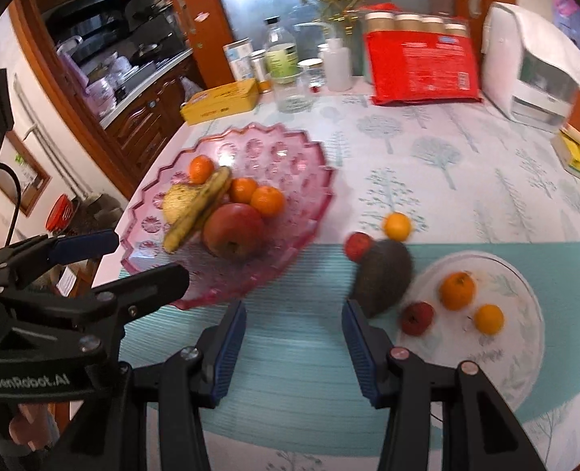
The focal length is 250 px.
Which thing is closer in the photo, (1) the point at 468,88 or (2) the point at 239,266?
(2) the point at 239,266

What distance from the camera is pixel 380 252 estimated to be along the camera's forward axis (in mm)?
211

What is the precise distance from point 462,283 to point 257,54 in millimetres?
613

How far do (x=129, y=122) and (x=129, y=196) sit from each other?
1.432ft

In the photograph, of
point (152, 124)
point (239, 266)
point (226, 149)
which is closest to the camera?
point (239, 266)

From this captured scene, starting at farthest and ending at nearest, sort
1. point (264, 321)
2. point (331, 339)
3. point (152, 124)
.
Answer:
point (152, 124), point (264, 321), point (331, 339)

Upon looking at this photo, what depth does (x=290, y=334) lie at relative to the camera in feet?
0.780

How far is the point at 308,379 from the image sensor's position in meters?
0.209

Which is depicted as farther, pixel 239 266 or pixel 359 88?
pixel 359 88

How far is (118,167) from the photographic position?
38.87 inches

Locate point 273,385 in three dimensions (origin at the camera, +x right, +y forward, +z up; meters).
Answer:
(-0.017, 0.211, -0.148)

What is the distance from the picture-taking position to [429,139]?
0.357 m

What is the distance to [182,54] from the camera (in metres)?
1.391

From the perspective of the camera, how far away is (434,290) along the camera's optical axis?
0.228 metres

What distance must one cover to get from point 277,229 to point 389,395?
246 millimetres

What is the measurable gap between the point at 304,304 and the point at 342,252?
74mm

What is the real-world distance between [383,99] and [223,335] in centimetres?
49.8

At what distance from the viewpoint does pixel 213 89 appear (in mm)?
548

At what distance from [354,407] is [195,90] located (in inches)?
79.54

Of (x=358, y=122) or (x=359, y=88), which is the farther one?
(x=359, y=88)

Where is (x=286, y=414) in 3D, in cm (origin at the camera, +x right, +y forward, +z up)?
(-0.4, 19.2, -17.1)

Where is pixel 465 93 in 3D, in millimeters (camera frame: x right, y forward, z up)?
(391, 379, 323)

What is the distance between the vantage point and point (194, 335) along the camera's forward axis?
10.02 inches
